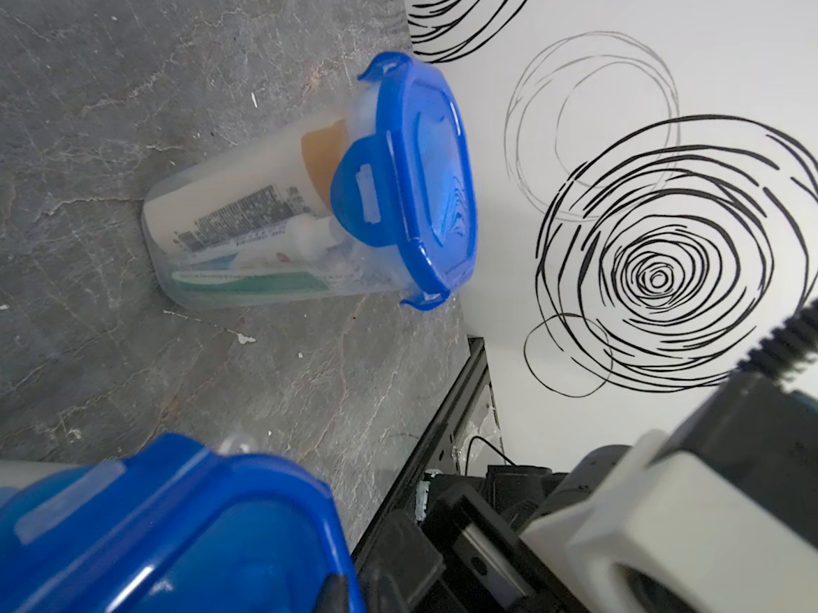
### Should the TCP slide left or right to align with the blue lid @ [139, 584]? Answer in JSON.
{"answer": "left"}

